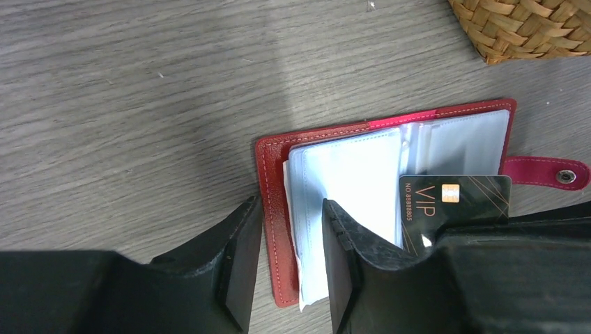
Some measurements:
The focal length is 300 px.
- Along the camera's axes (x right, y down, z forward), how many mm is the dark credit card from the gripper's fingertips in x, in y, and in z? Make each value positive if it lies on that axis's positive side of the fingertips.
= [87, -1, 13]
